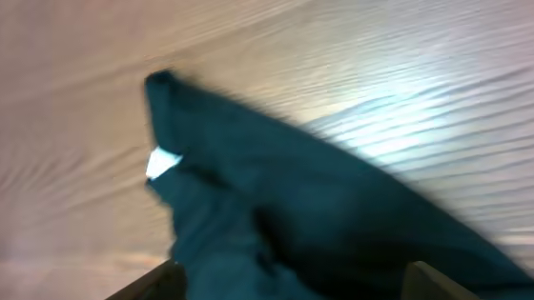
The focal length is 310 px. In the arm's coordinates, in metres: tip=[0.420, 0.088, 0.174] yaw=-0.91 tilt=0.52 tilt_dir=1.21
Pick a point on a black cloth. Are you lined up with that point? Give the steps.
Black cloth: at (303, 228)
Where the gripper would land: (354, 206)
Gap right in the picture ~ -0.045 m
Gap up in the picture ~ -0.022 m
Picture right, in the arm's axes = (cos(yaw), sin(yaw)) = (cos(-0.91), sin(-0.91)) = (0.614, -0.790)
Picture up, in the arm's axes = (-sin(yaw), cos(yaw)) = (0.790, 0.614)
Move = gap right * picture right + gap up * picture up = -0.045 * (0.614, -0.790) + (-0.022) * (0.790, 0.614) = (-0.045, 0.022) m
New position = tip + move = (0.420, 0.088) + (-0.045, 0.022) = (0.375, 0.110) m
Length of the move = sqrt((-0.045)**2 + 0.022**2) = 0.050 m
Lined up (within 0.02 m)? 0.050 >= 0.02, so no
